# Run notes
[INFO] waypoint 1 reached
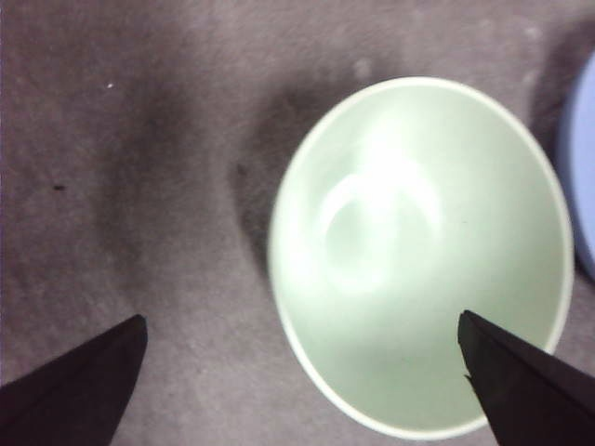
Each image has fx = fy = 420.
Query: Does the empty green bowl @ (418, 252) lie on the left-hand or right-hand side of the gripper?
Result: right
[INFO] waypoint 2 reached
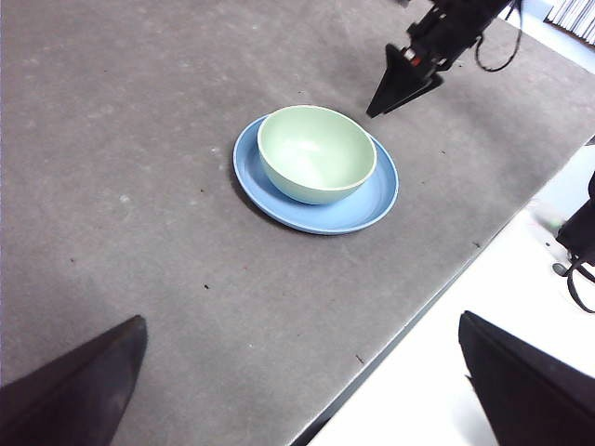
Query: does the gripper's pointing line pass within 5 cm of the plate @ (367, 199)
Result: no
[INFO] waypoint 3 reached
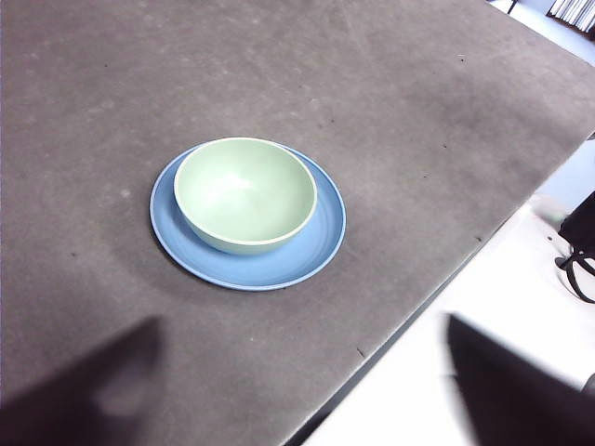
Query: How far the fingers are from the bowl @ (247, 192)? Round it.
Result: 35 cm
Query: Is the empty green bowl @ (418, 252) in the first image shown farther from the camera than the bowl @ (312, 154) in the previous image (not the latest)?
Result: no
